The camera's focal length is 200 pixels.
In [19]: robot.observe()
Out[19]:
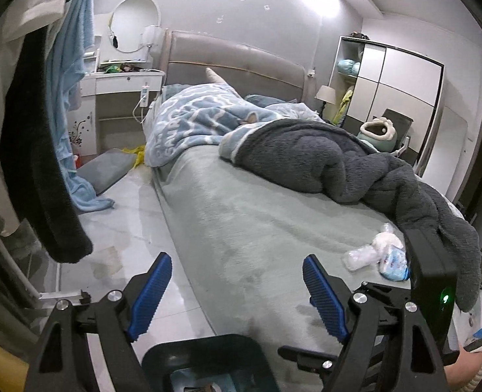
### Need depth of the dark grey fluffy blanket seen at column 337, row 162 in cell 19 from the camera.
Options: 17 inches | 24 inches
17 inches

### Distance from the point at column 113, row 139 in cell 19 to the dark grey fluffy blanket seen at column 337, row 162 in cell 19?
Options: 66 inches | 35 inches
66 inches

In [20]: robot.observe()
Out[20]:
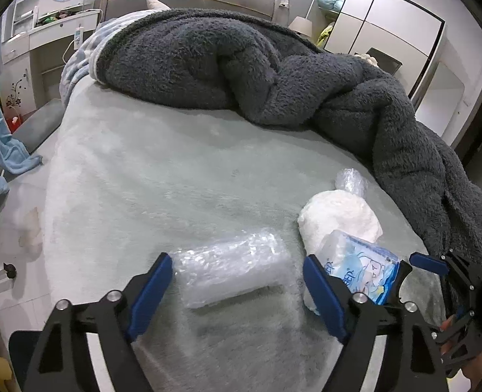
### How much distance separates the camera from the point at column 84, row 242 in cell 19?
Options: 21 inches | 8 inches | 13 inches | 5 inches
13 inches

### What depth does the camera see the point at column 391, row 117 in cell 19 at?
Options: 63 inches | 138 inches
63 inches

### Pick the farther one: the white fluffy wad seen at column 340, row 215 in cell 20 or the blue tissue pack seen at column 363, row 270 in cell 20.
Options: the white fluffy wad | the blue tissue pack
the white fluffy wad

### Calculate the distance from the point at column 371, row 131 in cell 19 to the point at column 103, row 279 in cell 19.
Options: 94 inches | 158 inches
94 inches

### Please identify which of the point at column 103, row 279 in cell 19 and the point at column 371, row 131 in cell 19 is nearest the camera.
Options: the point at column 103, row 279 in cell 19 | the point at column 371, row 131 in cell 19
the point at column 103, row 279 in cell 19

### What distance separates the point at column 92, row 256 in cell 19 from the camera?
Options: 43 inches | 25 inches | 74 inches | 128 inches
25 inches

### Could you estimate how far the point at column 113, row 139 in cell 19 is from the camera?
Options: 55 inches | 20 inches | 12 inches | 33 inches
55 inches

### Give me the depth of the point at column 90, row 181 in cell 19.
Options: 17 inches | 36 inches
36 inches

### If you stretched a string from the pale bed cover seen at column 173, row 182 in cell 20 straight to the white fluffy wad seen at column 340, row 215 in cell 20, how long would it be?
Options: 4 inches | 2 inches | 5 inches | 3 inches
5 inches

